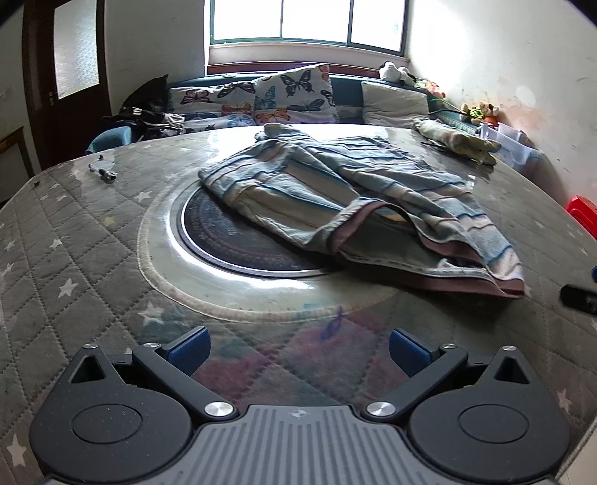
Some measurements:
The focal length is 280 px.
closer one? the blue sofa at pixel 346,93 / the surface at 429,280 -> the surface at 429,280
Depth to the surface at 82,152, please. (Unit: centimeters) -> 179.8 centimeters
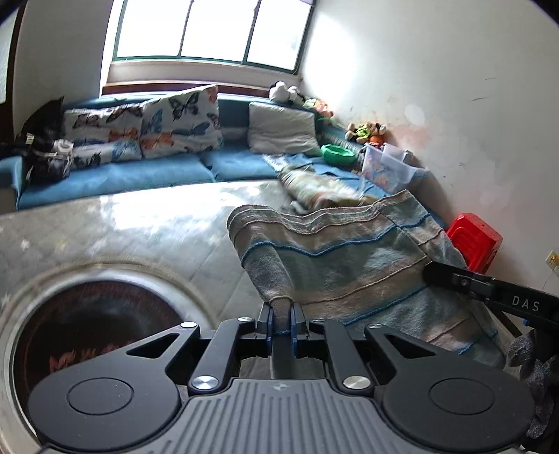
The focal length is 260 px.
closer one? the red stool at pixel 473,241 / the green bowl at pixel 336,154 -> the red stool
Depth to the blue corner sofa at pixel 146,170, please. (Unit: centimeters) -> 126.7 centimeters
